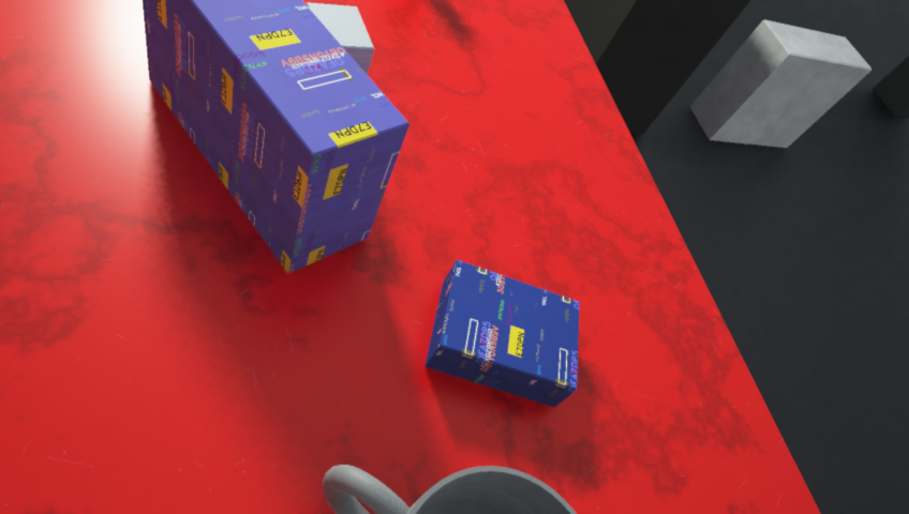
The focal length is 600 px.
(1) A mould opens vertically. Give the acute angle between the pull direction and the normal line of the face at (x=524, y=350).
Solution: 0 degrees.
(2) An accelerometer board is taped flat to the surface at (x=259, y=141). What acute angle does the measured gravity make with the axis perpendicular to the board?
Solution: 90 degrees.
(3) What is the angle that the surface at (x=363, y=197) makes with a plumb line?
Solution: 0 degrees.
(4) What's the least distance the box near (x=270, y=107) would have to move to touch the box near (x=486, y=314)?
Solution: 0.053 m.
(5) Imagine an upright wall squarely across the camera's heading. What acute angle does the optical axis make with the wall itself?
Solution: 40 degrees.
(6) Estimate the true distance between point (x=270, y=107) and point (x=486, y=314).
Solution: 0.153 m.
